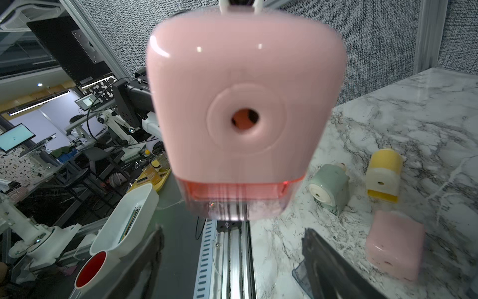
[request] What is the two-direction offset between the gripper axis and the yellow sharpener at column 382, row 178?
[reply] right by 27.0 centimetres and down by 9.7 centimetres
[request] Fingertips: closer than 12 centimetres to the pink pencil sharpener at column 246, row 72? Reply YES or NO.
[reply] YES
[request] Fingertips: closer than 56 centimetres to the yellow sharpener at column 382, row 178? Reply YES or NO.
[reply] YES
